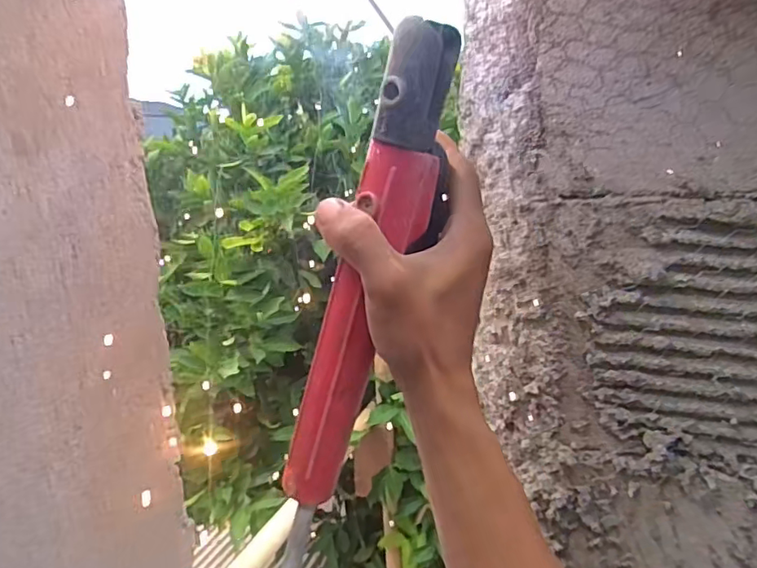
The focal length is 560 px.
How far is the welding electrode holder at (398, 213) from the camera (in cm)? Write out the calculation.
Edges: (445, 25), (325, 501)
Actual size ≈ 27.0 cm
Apparent size = √((445 − 325)² + (501 − 25)²) = 491 px
Depth = focal length × actual size / apparent size = 560 × 27.0 / 491 = 30.8 cm
